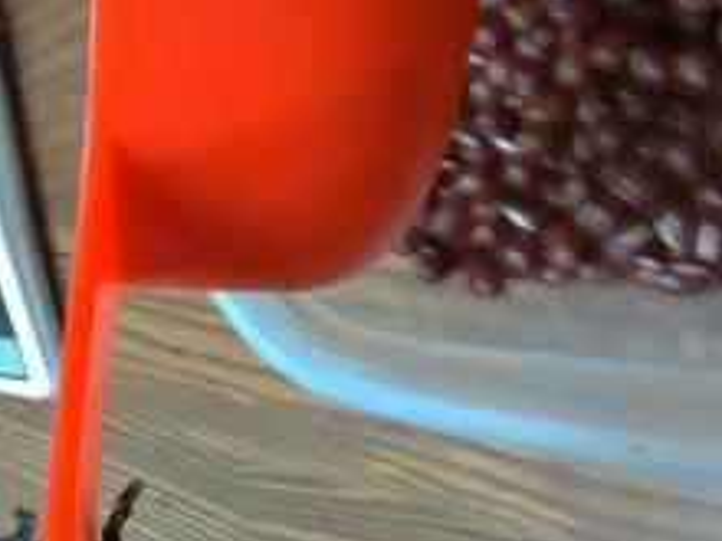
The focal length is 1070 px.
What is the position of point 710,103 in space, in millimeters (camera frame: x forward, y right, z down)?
(162, 47, -24)

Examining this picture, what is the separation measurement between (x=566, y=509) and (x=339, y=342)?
0.290ft

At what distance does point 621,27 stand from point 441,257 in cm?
4.5

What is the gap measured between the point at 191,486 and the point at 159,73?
0.268 meters

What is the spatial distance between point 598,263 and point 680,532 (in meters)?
0.077

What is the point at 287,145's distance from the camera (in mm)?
93

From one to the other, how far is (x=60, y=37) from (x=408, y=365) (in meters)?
0.218

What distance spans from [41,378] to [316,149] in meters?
0.297

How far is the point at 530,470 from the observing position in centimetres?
24.6

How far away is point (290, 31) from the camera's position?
0.091 metres

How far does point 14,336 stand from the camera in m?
0.365

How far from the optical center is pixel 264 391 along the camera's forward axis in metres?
0.303

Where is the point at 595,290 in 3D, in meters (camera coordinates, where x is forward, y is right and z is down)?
(0.172, 0.033, 0.003)

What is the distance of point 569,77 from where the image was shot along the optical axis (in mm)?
173

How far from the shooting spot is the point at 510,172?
0.179m

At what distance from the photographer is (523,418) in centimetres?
14.5

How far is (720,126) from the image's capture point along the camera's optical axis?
0.529 feet

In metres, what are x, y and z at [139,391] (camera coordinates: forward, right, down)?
(0.347, -0.073, 0.040)
